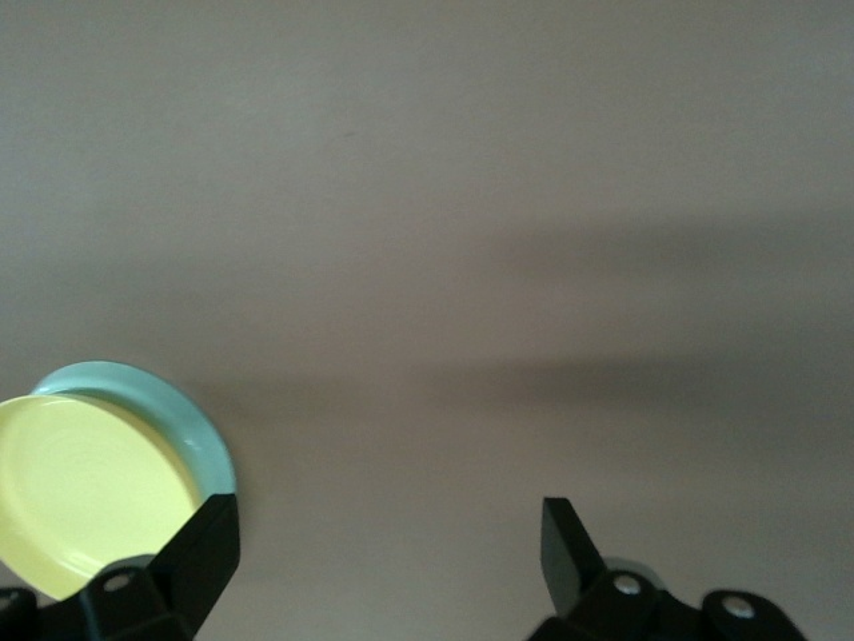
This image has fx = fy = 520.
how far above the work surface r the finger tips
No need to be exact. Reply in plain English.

The drop is 0.17 m.

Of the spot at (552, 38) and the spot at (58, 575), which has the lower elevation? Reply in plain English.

The spot at (552, 38) is lower.

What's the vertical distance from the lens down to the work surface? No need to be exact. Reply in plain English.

The camera is at 0.31 m.

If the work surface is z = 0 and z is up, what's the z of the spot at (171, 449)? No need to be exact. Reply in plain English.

Its height is 0.03 m.

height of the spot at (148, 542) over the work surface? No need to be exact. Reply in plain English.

Its height is 0.03 m.

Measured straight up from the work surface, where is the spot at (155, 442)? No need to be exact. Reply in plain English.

It's 0.03 m up.

